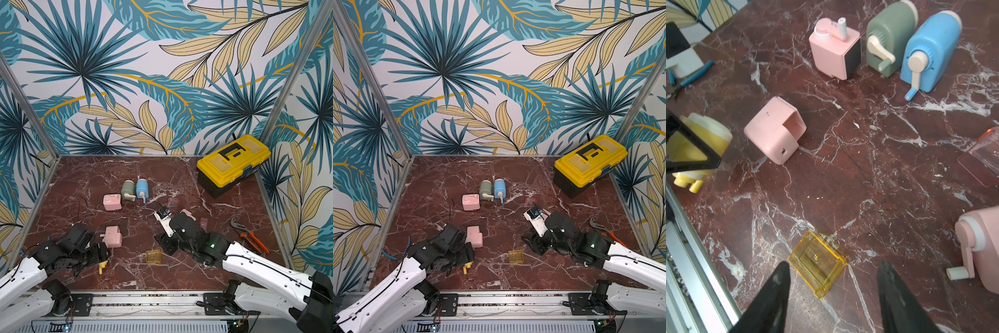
I want to know how far the spot at <879, 174> is from the camera. In metres, please. No need to be exact. Just the number. Answer: 0.28
Is the sharpener at pixel <688, 150> out past 0.6m from the camera? (Y/N) Answer: N
If you measured straight from the sharpener at pixel <688, 150> to the spot at <709, 95> with a ruler, what would you get (metres)? No need to be exact. Just the number. Answer: 0.22
which is nearer, the spot at <739, 40> or the spot at <816, 185> Answer: spot at <816, 185>
Give the depth of the spot at <969, 307> relative to the camera. In metres, please. No need to be exact. Just the number. Answer: 0.21
camera to the spot at <695, 295> distance pls
In metres, please. No need to be exact. Just the number. Answer: 0.26
Tell me how far into the scene the spot at <689, 310> sits, measured from the camera. In metres, please. No need to be exact. Just the number. Answer: 0.26
How far are the spot at <879, 174> and the spot at <969, 307> from each other (metres)? No need to be exact. Just the number. Answer: 0.18
